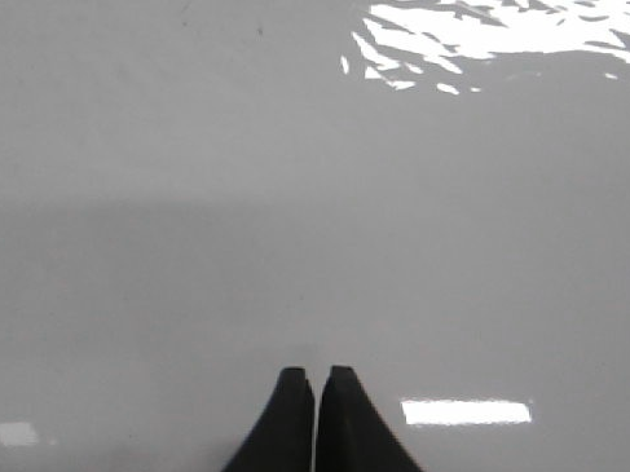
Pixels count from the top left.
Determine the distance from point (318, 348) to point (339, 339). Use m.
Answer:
about 0.005m
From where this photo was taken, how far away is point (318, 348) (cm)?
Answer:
about 14.8cm
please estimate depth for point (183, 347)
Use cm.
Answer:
about 15.0cm
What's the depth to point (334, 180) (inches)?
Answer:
about 6.0in
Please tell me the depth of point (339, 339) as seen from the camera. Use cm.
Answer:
about 14.8cm
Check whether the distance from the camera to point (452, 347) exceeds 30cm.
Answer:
no
